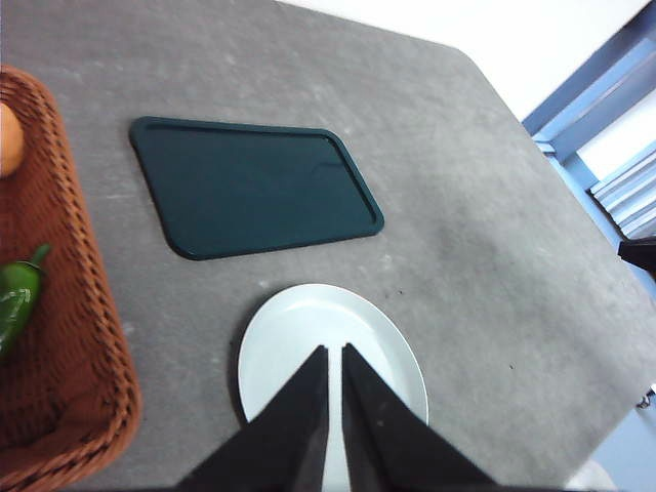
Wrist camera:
Query: How far across, left or right, is the green pepper near (18, 276) from the jaws?
[A] left: 198 millimetres [B] right: 198 millimetres
Result: [A]
Query: Measure how far the orange-yellow fruit near (12, 138) is from the gripper's fingertips.
[A] 326 millimetres [B] 31 millimetres [C] 148 millimetres [D] 67 millimetres
Result: [A]
Query: is the wicker basket near (69, 390) more right than the gripper fingers
[A] Yes [B] No
Result: [B]
Query: remaining gripper advance to the green pepper near (18, 276)?
[A] 86 millimetres [B] 160 millimetres
Result: [B]
Query: What's the distance from my viewpoint to the wicker basket near (69, 390)?
[A] 138 millimetres [B] 66 millimetres [C] 288 millimetres [D] 32 millimetres
Result: [C]
